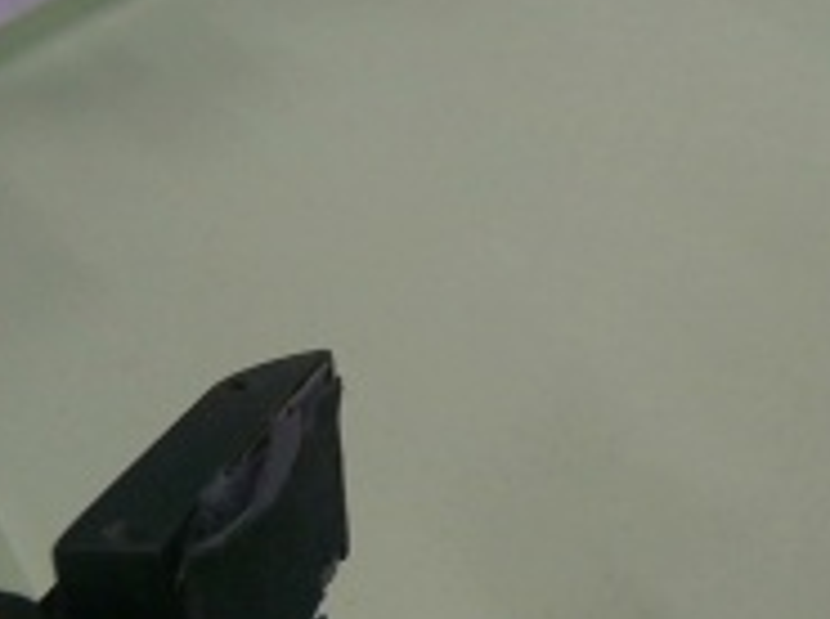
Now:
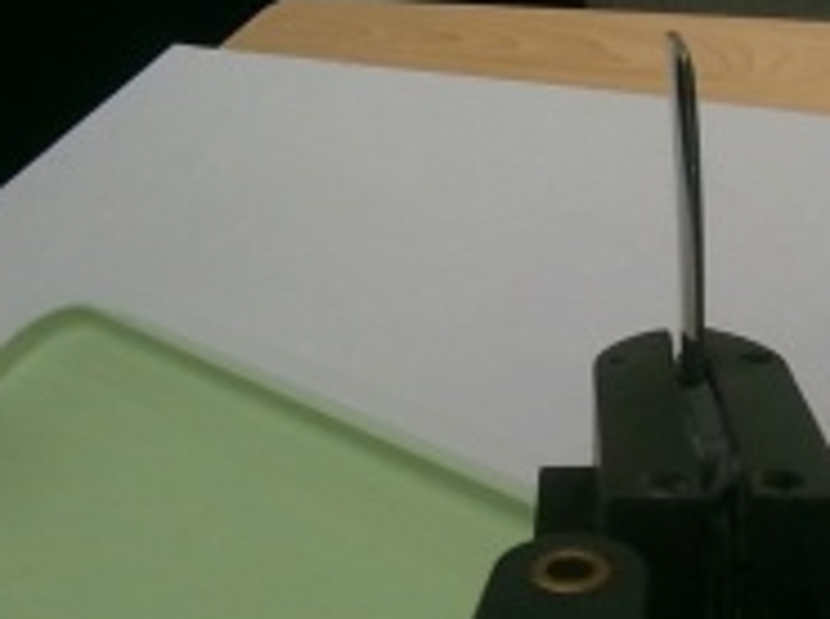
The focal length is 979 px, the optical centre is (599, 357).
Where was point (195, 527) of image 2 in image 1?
[729, 94]
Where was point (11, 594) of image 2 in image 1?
[420, 121]
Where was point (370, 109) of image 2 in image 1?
out of view
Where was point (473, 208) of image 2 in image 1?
out of view
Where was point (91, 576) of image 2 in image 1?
[556, 124]
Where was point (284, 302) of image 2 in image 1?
out of view
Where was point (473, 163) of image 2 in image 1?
out of view
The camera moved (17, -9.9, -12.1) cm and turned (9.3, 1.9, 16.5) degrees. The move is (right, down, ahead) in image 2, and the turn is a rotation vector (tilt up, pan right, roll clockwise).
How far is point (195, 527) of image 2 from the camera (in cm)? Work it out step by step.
In image 1: (729, 94)
Lens distortion: small
With the camera's turn undone = (729, 94) rotated by (-9.3, -1.9, -16.5) degrees = (638, 237)
Parallax in x = 638 - 195 = 443 px
Pixels from centre = 638 - 599 = 39 px
Depth = (focal length * move right - pixels from centre * move ahead) / parallax = (979 * 17 - 39 * (-12.1)) / 443 = (16643 - (-471.9)) / 443 = 17114.9 / 443 = 38.6 cm
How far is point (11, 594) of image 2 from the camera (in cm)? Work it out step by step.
In image 1: (420, 121)
Lens distortion: small
With the camera's turn undone = (420, 121) rotated by (-9.3, -1.9, -16.5) degrees = (354, 345)
Parallax in x = 354 - 11 = 343 px
Pixels from centre = 354 - 599 = -245 px
Depth = (focal length * move right - pixels from centre * move ahead) / parallax = (979 * 17 - (-245) * (-12.1)) / 343 = (16643 - 2964.5) / 343 = 13678.5 / 343 = 39.9 cm
